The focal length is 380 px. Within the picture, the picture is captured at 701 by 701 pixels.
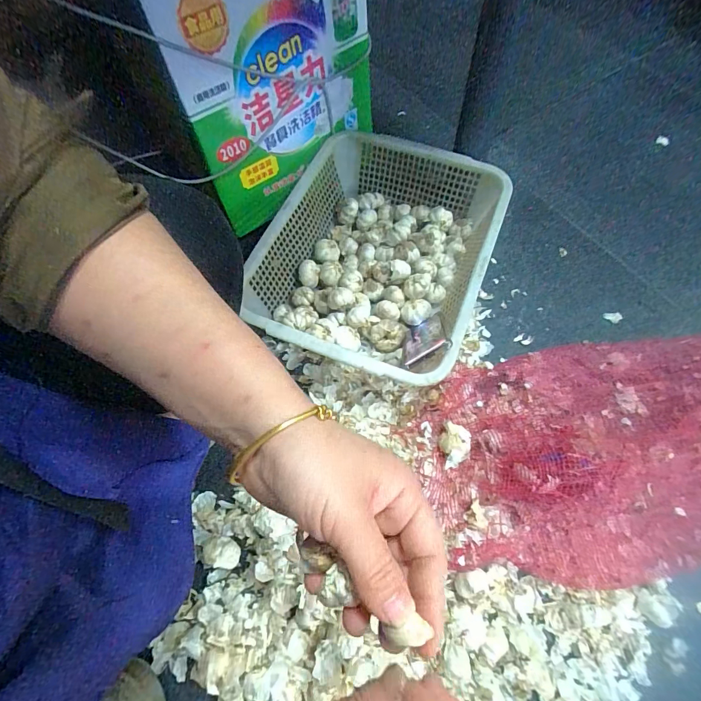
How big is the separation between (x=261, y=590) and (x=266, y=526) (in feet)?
0.310

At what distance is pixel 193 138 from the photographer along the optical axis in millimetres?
613

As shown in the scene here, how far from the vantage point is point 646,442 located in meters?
0.594

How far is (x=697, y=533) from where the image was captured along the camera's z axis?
55.2 cm

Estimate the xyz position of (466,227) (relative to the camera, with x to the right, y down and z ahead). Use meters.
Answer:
(0.242, -0.255, 0.789)

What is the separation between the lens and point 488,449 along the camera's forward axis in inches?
24.88

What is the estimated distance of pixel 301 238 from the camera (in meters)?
0.732

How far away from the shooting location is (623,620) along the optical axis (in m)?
0.517

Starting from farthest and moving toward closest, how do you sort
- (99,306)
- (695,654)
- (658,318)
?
(658,318) → (695,654) → (99,306)

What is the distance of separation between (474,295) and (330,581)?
0.498 meters

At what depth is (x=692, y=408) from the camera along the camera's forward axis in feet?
2.028

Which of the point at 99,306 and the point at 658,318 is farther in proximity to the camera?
the point at 658,318

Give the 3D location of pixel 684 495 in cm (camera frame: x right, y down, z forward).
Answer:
(49.7, 21.5, 56.5)

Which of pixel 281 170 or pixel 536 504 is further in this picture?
pixel 281 170

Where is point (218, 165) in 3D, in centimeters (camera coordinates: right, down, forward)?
(-23.2, -32.6, 66.9)

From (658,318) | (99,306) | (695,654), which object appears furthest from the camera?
(658,318)

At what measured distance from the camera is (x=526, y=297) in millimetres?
757

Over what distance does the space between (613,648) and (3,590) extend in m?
0.690

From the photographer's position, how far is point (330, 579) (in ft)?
0.630

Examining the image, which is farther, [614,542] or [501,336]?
[501,336]

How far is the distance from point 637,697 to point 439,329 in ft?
1.858

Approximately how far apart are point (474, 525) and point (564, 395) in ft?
0.896

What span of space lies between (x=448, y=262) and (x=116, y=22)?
23.41 inches
